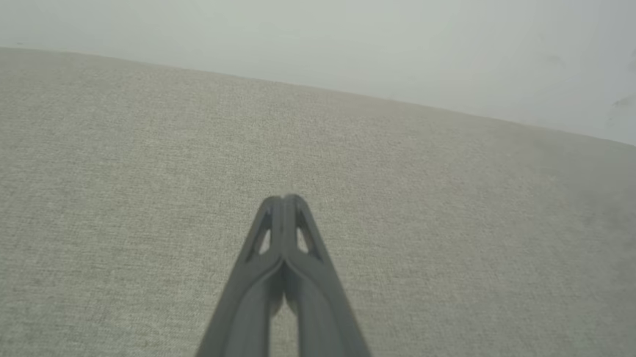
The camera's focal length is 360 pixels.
- Which one is closer to the lens, the spot at <386, 13> or the spot at <138, 346>, in this image?
- The spot at <138, 346>.
- Find out if the spot at <558, 80> is farther than 55 centimetres from the camera
- Yes.
- Between the spot at <386, 13> and the spot at <545, 350>, what's the distance? Use cm. No need to be exact. Write numbers in words.
- Fifty-two centimetres.
